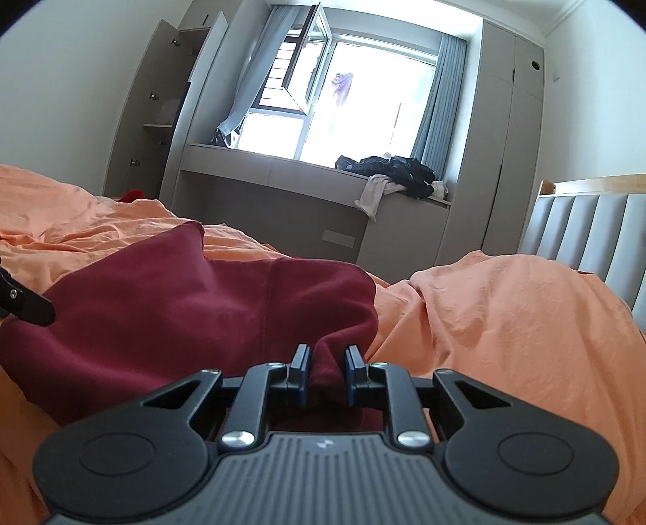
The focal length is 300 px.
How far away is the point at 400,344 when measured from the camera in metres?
0.284

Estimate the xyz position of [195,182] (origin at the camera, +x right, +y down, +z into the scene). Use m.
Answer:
(-1.033, -0.769, 2.082)

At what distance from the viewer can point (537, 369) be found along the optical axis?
228mm

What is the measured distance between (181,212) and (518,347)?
7.521ft

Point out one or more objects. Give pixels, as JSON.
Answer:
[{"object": "grey window seat", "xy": [282, 169]}]

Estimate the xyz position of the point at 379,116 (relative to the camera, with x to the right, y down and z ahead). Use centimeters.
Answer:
(43.6, -140.5, 225.4)

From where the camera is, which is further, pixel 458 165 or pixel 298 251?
pixel 298 251

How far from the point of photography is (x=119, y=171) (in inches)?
69.96

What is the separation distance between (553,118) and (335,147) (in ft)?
5.753

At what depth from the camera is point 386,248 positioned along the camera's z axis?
1.814m

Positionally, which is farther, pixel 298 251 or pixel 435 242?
pixel 298 251

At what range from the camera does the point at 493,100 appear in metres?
1.532

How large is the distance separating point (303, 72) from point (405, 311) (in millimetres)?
2552

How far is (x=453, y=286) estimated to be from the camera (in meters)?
0.522

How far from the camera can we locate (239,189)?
235.0cm

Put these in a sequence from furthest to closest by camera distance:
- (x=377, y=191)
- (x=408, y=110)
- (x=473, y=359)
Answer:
(x=408, y=110) → (x=377, y=191) → (x=473, y=359)

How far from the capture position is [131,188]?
196.0 centimetres

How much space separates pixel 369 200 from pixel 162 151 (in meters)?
1.865
